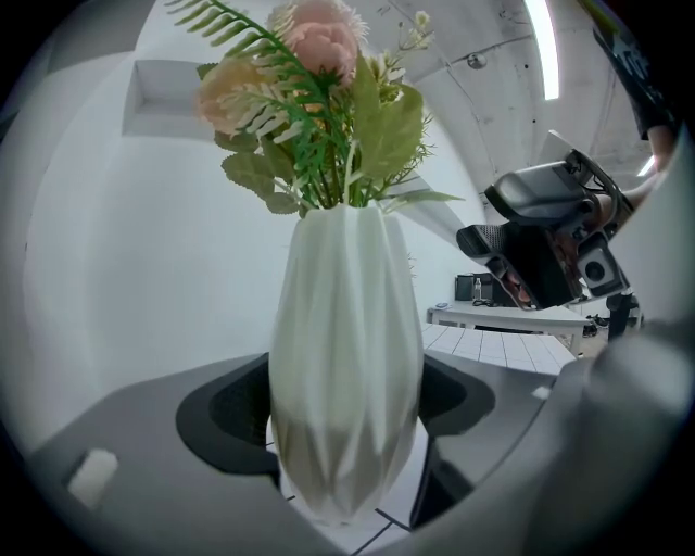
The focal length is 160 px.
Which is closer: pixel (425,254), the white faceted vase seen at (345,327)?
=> The white faceted vase seen at (345,327)
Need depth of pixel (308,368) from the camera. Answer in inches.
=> 2.7 inches
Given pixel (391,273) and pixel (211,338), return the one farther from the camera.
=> Pixel (211,338)
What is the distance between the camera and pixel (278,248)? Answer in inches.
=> 17.7 inches
